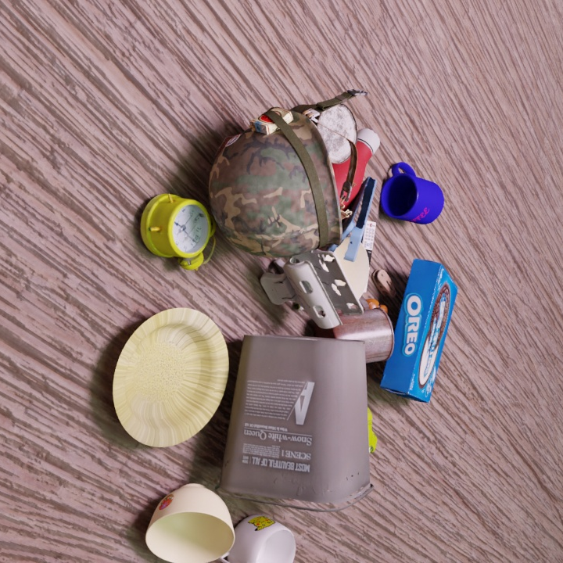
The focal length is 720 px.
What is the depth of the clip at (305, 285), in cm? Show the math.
Opposite edges: (290, 257), (330, 329)
Actual span ≈ 12.1 cm
Span in the image = √((330 − 290)² + (329 − 257)²) = 82 px
Depth = focal length × actual span ÷ span in the image = 720 × 12.1 ÷ 82 = 106.2 cm
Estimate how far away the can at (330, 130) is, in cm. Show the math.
Opposite edges: (310, 109), (340, 163)
Actual span ≈ 9.4 cm
Span in the image = √((340 − 310)² + (163 − 109)²) = 62 px
Depth = focal length × actual span ÷ span in the image = 720 × 9.4 ÷ 62 = 109.2 cm
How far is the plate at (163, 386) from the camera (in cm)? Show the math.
Opposite edges: (172, 308), (172, 446)
Actual span ≈ 18.4 cm
Span in the image = 446 − 308 = 138 px
Depth = focal length × actual span ÷ span in the image = 720 × 18.4 ÷ 138 = 96.0 cm
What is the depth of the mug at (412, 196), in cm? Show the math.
Opposite edges: (380, 197), (444, 197)
Actual span ≈ 11.3 cm
Span in the image = 444 − 380 = 64 px
Depth = focal length × actual span ÷ span in the image = 720 × 11.3 ÷ 64 = 127.1 cm
